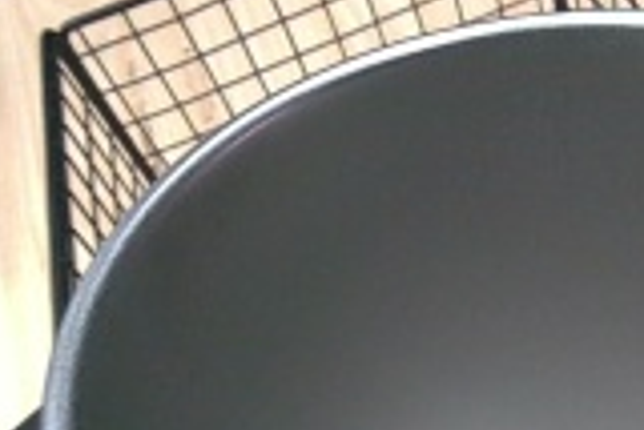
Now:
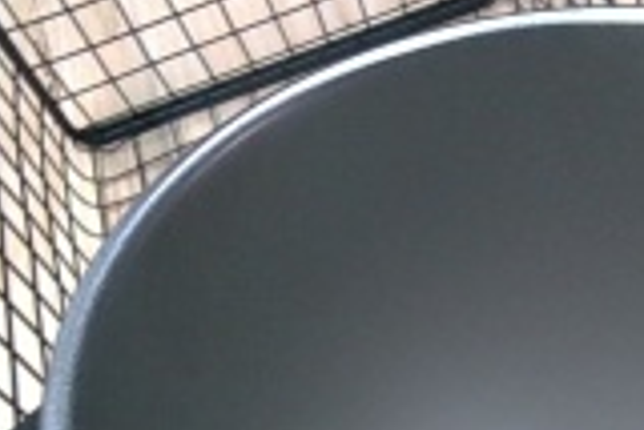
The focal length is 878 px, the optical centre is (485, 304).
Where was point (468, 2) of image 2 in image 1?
hidden
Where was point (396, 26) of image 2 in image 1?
hidden
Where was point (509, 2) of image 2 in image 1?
hidden
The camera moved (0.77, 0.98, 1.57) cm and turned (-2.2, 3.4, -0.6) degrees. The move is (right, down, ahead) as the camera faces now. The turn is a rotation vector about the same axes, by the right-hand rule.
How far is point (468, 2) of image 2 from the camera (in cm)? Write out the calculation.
Match in image 1: hidden, so can't triangulate
Depth ≈ 28.9 cm
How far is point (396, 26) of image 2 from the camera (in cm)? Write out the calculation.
Match in image 1: hidden, so can't triangulate
Depth ≈ 28.7 cm
